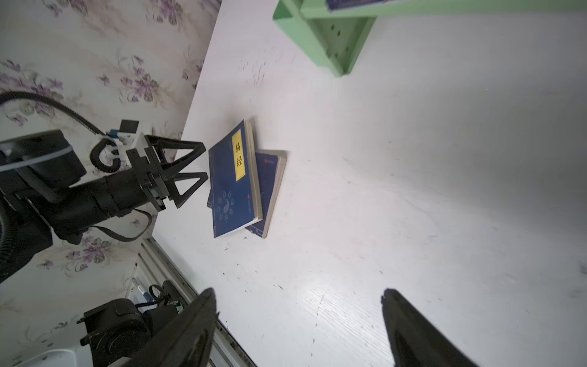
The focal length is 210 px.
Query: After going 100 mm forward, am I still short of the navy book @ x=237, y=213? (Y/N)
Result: Y.
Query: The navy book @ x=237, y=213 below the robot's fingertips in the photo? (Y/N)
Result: N.
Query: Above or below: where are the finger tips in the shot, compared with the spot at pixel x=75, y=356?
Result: Above.
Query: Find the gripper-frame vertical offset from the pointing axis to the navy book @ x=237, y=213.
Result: Down: 128 mm.
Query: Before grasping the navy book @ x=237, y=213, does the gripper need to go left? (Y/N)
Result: Y.
